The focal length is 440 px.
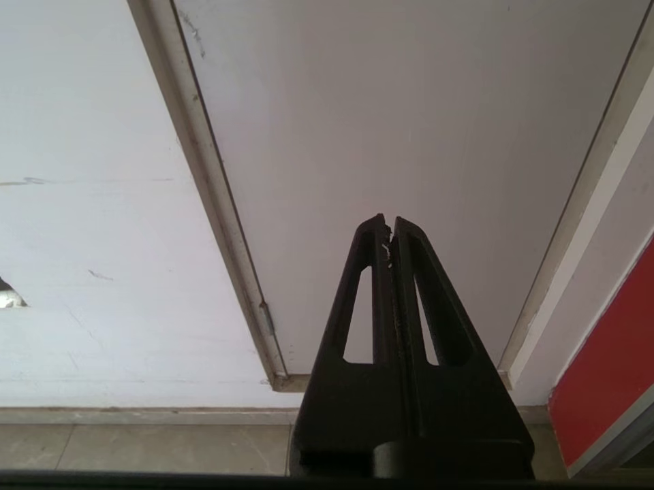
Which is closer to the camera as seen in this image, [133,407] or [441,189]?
[441,189]

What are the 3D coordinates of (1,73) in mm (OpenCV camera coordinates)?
(-362, -190, 505)

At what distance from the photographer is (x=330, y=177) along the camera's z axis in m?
0.626

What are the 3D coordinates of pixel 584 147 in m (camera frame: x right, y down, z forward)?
(0.342, -0.131, 0.571)

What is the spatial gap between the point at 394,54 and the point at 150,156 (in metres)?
0.327

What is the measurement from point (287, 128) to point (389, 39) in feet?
0.545

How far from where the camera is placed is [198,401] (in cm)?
111.7

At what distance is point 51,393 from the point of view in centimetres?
112.5

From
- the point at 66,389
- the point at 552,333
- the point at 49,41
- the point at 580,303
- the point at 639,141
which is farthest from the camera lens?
the point at 66,389

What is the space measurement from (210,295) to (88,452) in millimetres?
723

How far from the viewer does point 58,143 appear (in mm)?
569

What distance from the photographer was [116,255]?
72.1 centimetres

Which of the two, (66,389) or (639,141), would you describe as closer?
(639,141)

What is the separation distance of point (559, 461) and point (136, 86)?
1.179 m

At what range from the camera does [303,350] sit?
38.53 inches

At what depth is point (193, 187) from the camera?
0.610m

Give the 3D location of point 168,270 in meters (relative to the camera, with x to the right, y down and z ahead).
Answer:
(-0.263, 0.041, 0.744)

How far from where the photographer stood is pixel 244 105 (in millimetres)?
549

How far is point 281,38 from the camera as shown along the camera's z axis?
1.602 feet

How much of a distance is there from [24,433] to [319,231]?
43.20 inches

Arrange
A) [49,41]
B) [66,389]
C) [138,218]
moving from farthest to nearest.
1. [66,389]
2. [138,218]
3. [49,41]

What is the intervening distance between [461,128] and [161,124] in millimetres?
371

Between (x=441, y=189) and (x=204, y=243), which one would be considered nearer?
(x=441, y=189)
